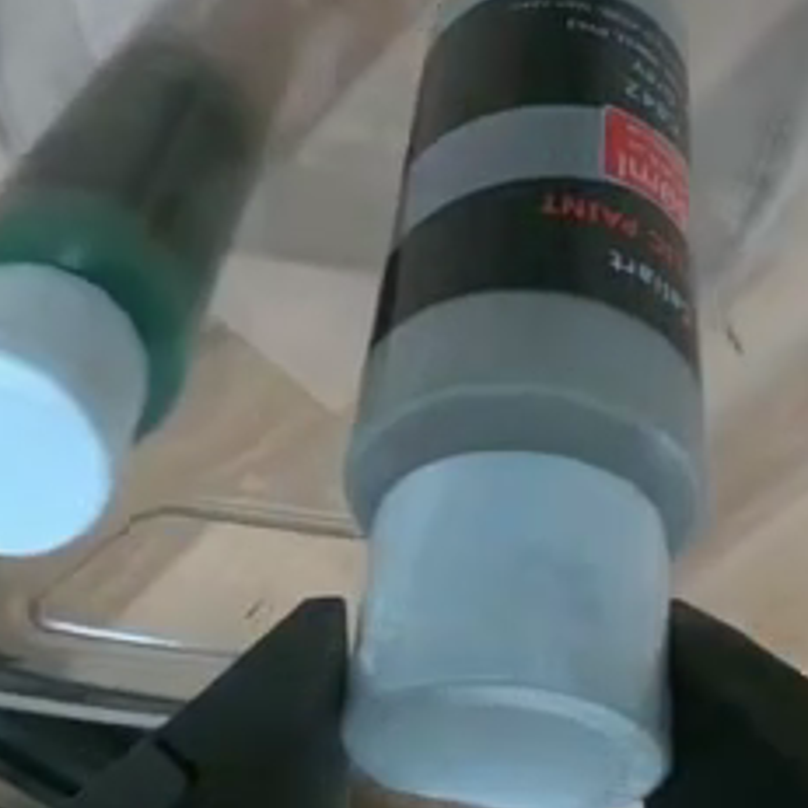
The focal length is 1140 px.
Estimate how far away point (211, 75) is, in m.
0.20
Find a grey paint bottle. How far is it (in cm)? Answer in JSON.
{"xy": [529, 421], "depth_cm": 9.5}
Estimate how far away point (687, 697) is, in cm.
8.9
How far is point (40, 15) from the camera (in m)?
0.19
